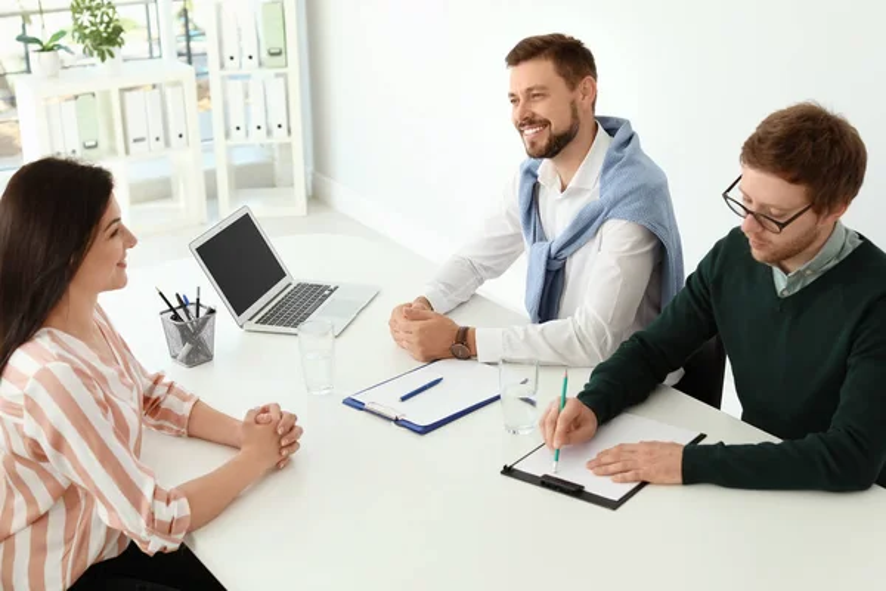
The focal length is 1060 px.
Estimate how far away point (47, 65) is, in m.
4.750
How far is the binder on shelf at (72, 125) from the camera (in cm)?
479.3
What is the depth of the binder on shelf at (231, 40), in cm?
512.5
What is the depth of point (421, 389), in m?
2.061
